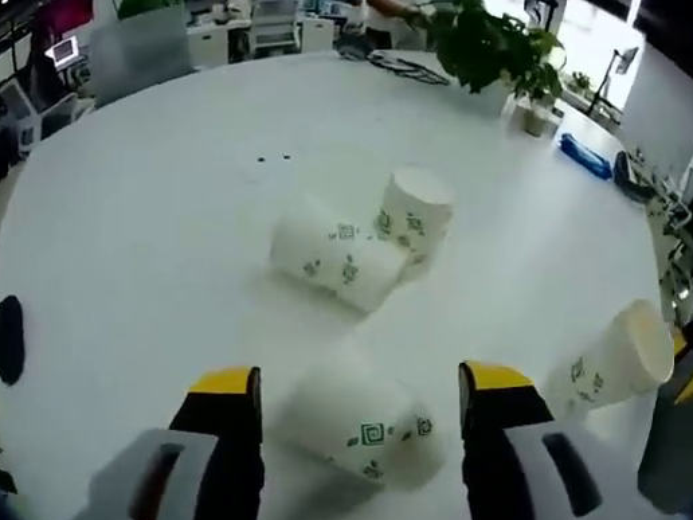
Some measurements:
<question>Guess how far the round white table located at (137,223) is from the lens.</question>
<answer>255 mm</answer>
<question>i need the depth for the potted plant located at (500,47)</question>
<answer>401 mm</answer>
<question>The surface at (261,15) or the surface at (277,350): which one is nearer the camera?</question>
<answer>the surface at (277,350)</answer>
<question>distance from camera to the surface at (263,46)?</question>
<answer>1990 mm</answer>
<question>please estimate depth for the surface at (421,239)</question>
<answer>213 mm</answer>
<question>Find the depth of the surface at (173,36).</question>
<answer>719 mm</answer>
